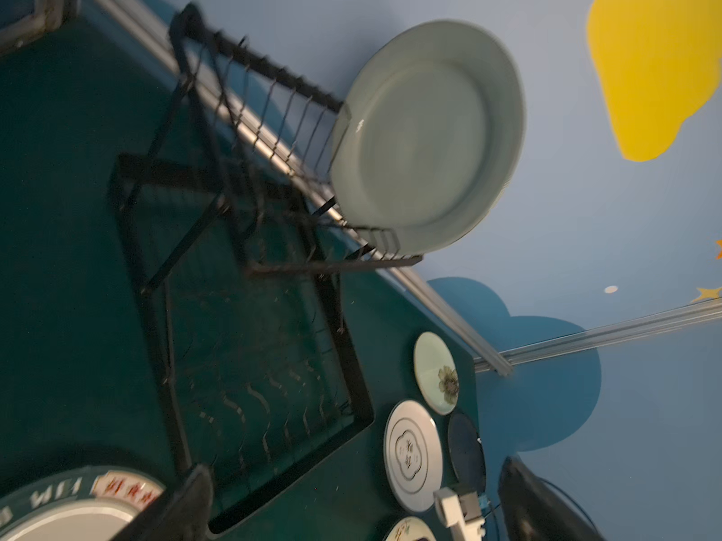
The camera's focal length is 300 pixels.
depth of point [663, 414]: 68.3 cm
point [441, 31] depth (from camera): 33.0 cm
point [442, 63] observed depth: 34.1 cm
depth to point [485, 324]: 90.0 cm
point [33, 163] depth from viewpoint: 34.0 cm
